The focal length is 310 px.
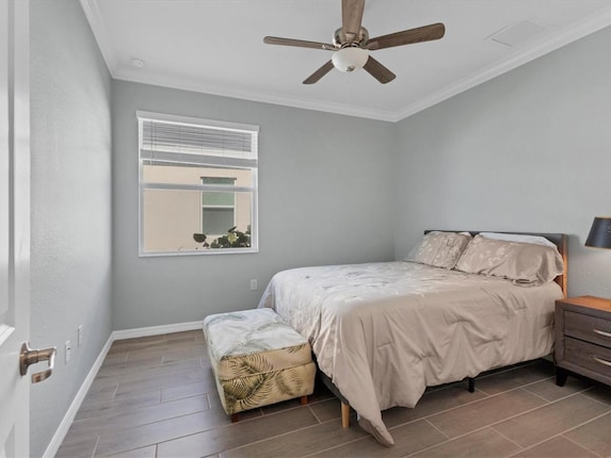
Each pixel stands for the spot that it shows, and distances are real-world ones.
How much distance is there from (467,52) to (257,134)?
2336mm

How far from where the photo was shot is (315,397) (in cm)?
215

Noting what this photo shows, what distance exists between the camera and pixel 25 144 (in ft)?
2.32

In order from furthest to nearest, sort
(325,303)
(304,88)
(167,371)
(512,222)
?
(304,88)
(512,222)
(167,371)
(325,303)

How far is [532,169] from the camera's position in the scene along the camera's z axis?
9.48 feet

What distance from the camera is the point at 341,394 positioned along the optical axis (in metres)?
1.79

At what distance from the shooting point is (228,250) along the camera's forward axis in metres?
3.70

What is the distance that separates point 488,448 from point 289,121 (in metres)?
3.62

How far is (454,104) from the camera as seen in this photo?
12.0ft

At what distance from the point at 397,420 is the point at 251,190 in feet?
9.24

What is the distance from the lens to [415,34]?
6.68ft

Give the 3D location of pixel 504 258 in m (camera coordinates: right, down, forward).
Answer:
(1.71, 0.25, 2.67)

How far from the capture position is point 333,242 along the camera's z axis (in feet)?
13.9

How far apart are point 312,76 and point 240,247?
83.8 inches

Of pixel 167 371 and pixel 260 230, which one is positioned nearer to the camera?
pixel 167 371

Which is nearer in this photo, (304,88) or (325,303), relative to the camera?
(325,303)

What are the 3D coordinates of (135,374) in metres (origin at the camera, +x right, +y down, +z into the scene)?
(-1.36, 1.17, 2.49)

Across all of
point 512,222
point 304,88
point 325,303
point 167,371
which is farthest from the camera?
point 304,88

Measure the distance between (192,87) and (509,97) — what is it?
131 inches

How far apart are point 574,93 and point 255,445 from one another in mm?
3538

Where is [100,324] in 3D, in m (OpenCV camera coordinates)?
(-1.77, 0.82, 2.67)

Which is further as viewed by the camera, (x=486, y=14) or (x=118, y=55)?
(x=118, y=55)

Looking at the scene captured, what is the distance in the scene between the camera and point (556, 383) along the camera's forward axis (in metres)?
2.33
